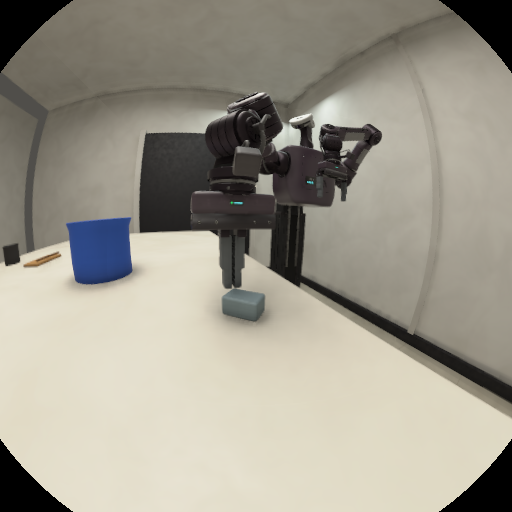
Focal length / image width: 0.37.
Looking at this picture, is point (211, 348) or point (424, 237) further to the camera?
point (424, 237)

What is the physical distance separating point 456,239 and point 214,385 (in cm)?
157.6

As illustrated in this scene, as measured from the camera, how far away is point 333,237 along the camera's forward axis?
6.764 ft

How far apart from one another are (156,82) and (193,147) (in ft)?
4.40

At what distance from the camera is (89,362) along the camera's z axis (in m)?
0.11

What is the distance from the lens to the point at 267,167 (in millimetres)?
712

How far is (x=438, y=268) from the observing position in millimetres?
929

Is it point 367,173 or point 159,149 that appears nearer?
point 367,173

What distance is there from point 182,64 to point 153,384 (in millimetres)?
3028

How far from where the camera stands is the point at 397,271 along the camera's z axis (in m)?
1.29

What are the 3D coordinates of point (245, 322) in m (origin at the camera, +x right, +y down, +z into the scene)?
(-0.013, 0.083, 0.226)

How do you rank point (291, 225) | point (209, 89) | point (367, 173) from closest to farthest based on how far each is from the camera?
point (291, 225)
point (367, 173)
point (209, 89)

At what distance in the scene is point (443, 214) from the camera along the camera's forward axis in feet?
2.82

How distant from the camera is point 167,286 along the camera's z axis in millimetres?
326

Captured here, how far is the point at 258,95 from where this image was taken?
0.21 meters

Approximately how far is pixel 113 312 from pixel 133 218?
2569mm

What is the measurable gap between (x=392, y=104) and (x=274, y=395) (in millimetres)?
2118

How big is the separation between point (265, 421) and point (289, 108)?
12.191 ft

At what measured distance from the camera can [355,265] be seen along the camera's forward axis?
5.790 feet

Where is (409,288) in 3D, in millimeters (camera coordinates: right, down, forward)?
(1252, 265, 1177)

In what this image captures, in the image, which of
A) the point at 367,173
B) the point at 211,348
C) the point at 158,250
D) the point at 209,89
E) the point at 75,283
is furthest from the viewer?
the point at 209,89

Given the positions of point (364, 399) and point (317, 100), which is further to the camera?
point (317, 100)

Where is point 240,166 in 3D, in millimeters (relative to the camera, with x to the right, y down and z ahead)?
(-14, -79, 155)
